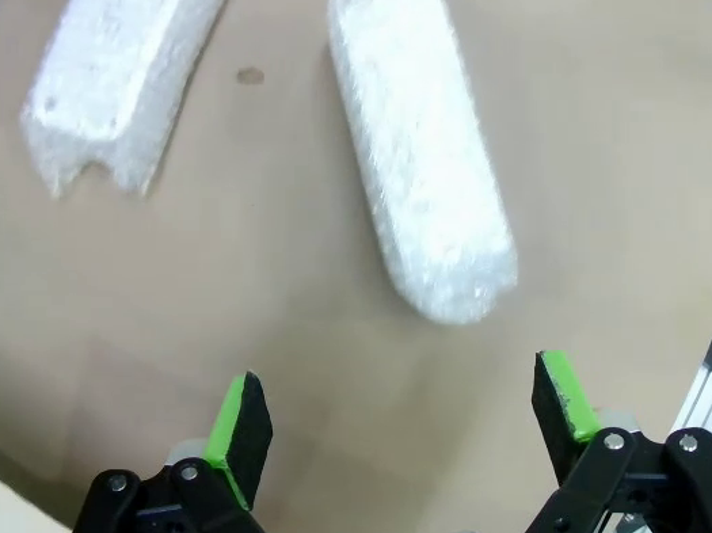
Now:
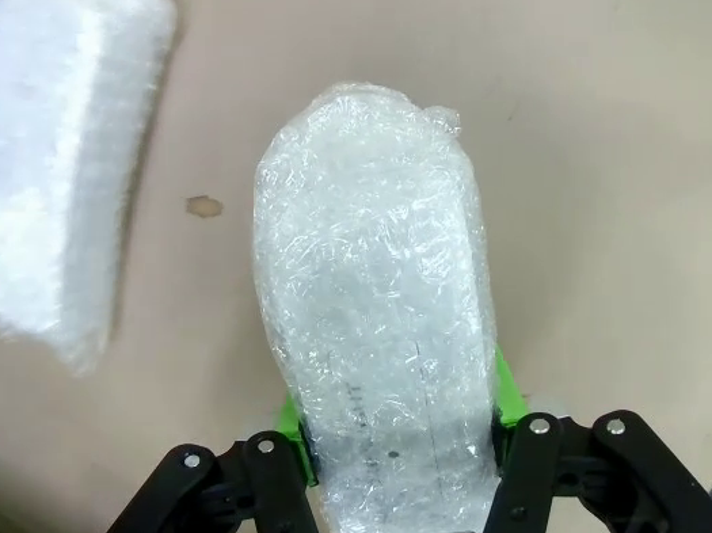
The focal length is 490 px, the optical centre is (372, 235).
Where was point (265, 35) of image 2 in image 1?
out of view
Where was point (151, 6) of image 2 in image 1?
out of view
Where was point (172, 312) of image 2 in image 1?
[212, 162]
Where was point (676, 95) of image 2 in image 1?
[590, 15]
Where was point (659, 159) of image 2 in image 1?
[583, 56]
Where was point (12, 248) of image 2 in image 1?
[104, 69]
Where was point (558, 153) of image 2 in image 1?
[507, 47]
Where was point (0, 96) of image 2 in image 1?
out of view
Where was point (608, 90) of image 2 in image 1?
[539, 9]
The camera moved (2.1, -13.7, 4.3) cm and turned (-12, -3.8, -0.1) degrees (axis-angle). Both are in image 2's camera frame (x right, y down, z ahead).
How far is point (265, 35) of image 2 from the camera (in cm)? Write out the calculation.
Same point in image 1: out of view, so can't triangulate
Depth ≈ 19.2 cm
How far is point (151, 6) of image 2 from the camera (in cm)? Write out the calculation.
Same point in image 1: out of view, so can't triangulate
Depth ≈ 16.0 cm
